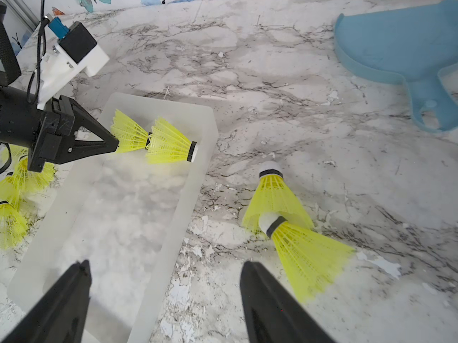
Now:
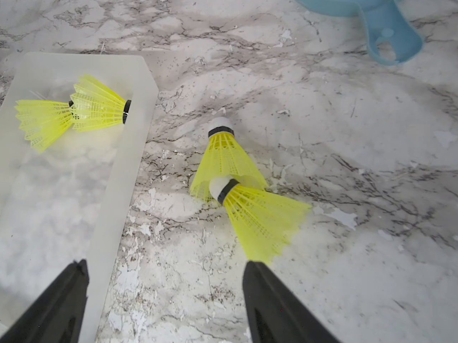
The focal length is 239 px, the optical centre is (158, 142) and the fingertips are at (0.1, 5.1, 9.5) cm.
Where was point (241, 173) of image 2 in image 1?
[290, 211]
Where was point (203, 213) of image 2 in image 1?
[251, 244]
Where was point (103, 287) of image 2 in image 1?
[159, 297]
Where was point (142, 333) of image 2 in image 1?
out of view
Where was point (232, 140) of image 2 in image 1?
[281, 182]
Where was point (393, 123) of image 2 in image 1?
[439, 184]
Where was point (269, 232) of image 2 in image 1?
[313, 269]
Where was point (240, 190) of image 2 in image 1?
[288, 226]
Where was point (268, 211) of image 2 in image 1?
[313, 249]
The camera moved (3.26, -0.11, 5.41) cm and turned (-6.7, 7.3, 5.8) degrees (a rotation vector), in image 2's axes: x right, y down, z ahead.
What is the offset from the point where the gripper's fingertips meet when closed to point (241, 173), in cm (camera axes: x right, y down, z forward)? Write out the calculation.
In image 1: (290, 211)
Lens distortion: small, but non-square pixels can throw off triangulation
Estimated depth: about 19.9 cm
Right of the camera: about 6.9 cm
Down from the camera: about 2.4 cm
From the fingertips = (right, down, depth) - fingertips = (6.9, 2.4, 19.9) - (0.1, 5.1, 9.5) = (6.8, -2.7, 10.4) cm
Between the fingers? no
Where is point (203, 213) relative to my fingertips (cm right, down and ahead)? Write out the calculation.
In image 1: (251, 244)
Lens distortion: small
Corrected for the turn = (251, 244) rotated by (6.7, -7.3, -5.8) degrees = (222, 201)
Parallax in x = 222 - 203 = 19 px
Pixels from centre = 222 - 158 = 64 px
Depth = (focal length * move right - pixels from centre * move ahead) / parallax = (239 * 3.26 - 64 * 5.41) / 19 = (779.14 - 346.24) / 19 = 432.9 / 19 = 22.8 cm
Right of the camera: about 4.3 cm
Down from the camera: about 6.3 cm
From the fingertips = (right, down, depth) - fingertips = (4.3, 6.3, 22.8) - (0.1, 5.1, 9.5) = (4.2, 1.2, 13.3) cm
Between the fingers? no
